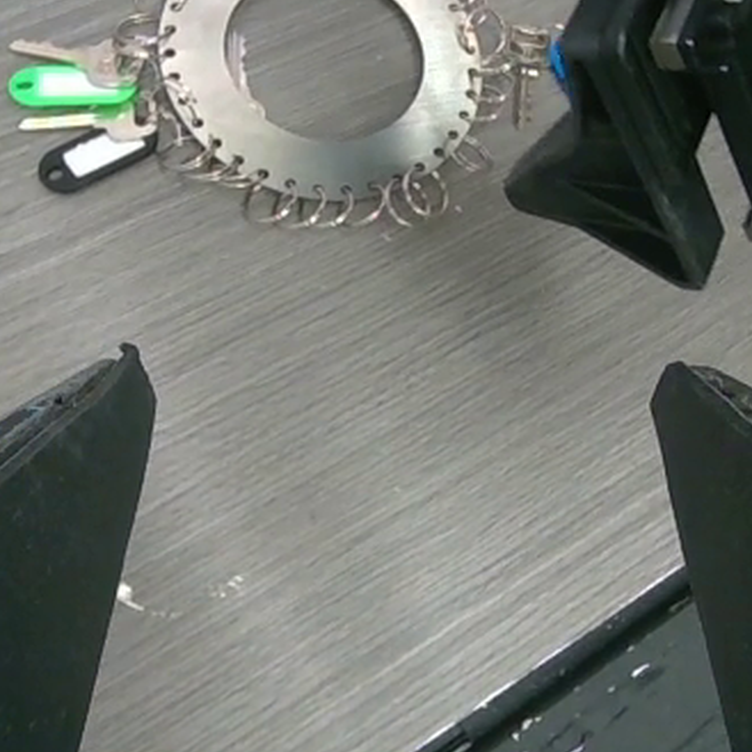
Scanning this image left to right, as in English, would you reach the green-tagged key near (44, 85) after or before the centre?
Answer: before
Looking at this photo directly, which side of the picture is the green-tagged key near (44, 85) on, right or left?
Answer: left
